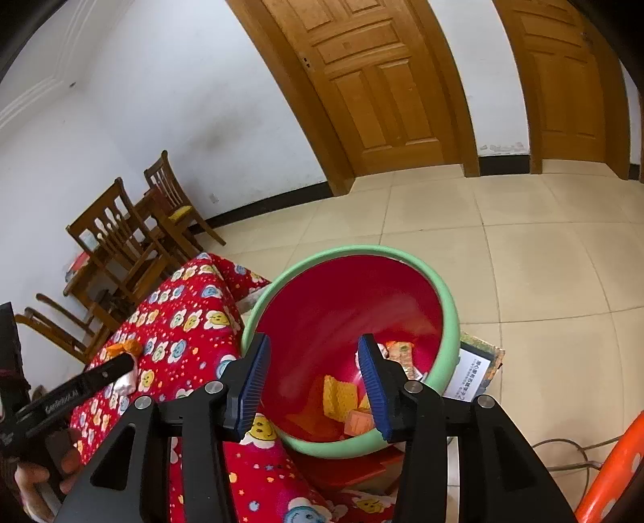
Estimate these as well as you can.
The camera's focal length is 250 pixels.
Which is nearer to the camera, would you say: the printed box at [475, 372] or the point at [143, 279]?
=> printed box at [475, 372]
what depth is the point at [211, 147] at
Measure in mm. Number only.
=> 1634
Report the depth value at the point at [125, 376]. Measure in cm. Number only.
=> 25.5
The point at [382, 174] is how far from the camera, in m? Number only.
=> 1.605
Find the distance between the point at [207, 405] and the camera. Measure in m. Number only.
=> 0.066
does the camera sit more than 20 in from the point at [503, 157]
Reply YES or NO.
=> YES
